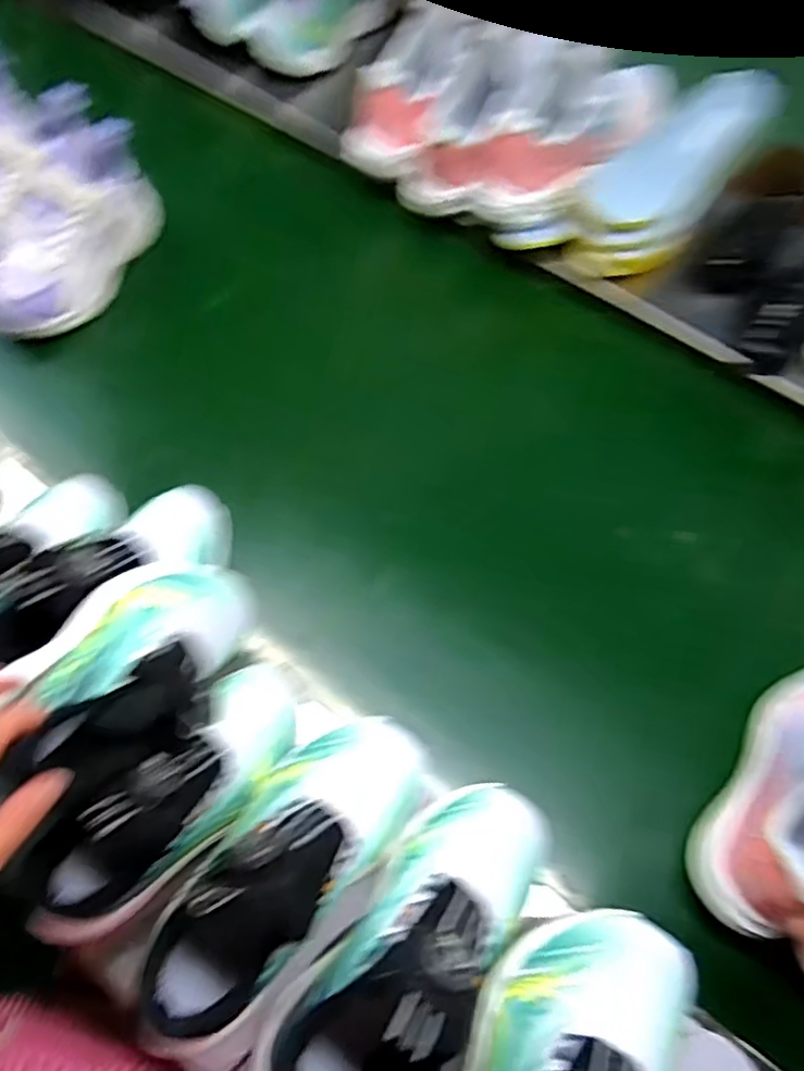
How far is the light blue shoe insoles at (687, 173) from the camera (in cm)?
68.8
